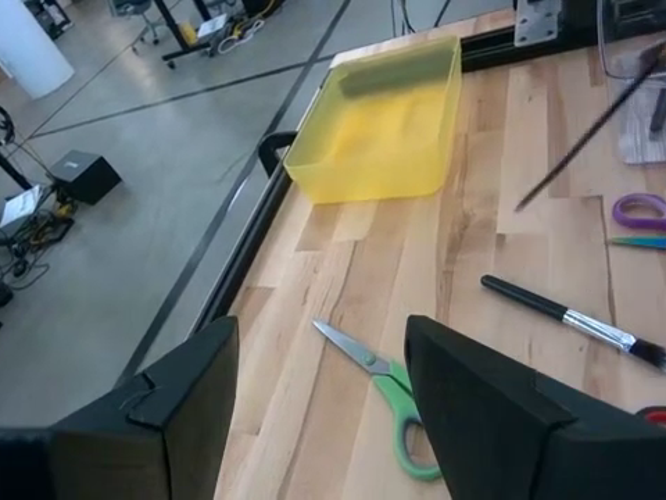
Q: Which way along the left-right axis of the frame is the hand from the brush located at (647, 352)?
A: left
Q: To move toward the brush located at (647, 352), should the gripper go up or down in the image?
A: down
Q: Looking at this photo, which direction (right or left) should the gripper shift to avoid the silver ferrule located at (601, 331)?
A: left
